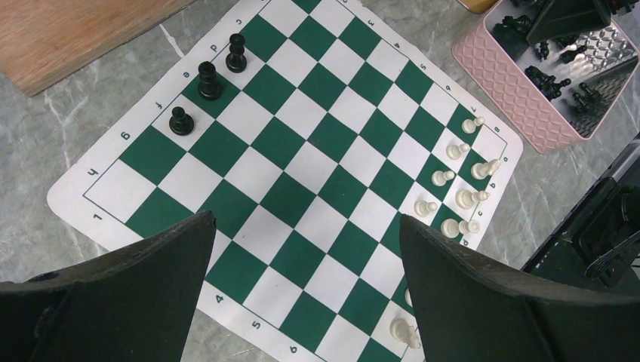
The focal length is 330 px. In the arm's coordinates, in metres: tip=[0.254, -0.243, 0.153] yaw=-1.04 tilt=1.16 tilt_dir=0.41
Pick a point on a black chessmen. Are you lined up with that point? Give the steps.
Black chessmen: pixel (180, 122)
Going straight down, the gripper lands at: (266, 242)
Error right in the picture: about -0.076 m
Error up in the picture: about 0.091 m
Picture right, in the arm's axes = (cos(yaw), sin(yaw)) = (cos(-1.04), sin(-1.04)) = (0.506, -0.862)
Picture up, in the arm's axes = (-sin(yaw), cos(yaw)) = (0.862, 0.506)
Move = error right * picture right + error up * picture up = -0.076 * (0.506, -0.862) + 0.091 * (0.862, 0.506) = (0.040, 0.112) m
Target = tip + move = (0.254, -0.243) + (0.040, 0.112) = (0.294, -0.131) m
Length of the move = sqrt(0.040^2 + 0.112^2) = 0.119 m
Lined up (within 0.02 m)? 0.119 >= 0.02, so no
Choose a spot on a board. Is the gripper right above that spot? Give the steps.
Board: pixel (309, 154)
Going straight down, the gripper lands at: (266, 242)
Error right in the picture: about 0.035 m
Error up in the picture: about 0.081 m
Picture right, in the arm's axes = (cos(yaw), sin(yaw)) = (cos(-1.04), sin(-1.04)) = (0.506, -0.862)
Picture up, in the arm's axes = (-sin(yaw), cos(yaw)) = (0.862, 0.506)
Move = error right * picture right + error up * picture up = 0.035 * (0.506, -0.862) + 0.081 * (0.862, 0.506) = (0.088, 0.011) m
Target = tip + move = (0.254, -0.243) + (0.088, 0.011) = (0.342, -0.232) m
Length of the move = sqrt(0.088^2 + 0.011^2) = 0.089 m
Lined up (within 0.02 m)? 0.089 >= 0.02, so no
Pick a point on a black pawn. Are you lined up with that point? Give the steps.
Black pawn: pixel (236, 59)
Going straight down, the gripper lands at: (266, 242)
Error right in the picture: about -0.038 m
Error up in the picture: about 0.155 m
Picture right, in the arm's axes = (cos(yaw), sin(yaw)) = (cos(-1.04), sin(-1.04)) = (0.506, -0.862)
Picture up, in the arm's axes = (-sin(yaw), cos(yaw)) = (0.862, 0.506)
Move = error right * picture right + error up * picture up = -0.038 * (0.506, -0.862) + 0.155 * (0.862, 0.506) = (0.114, 0.111) m
Target = tip + move = (0.254, -0.243) + (0.114, 0.111) = (0.368, -0.132) m
Length of the move = sqrt(0.114^2 + 0.111^2) = 0.159 m
Lined up (within 0.02 m)? 0.159 >= 0.02, so no
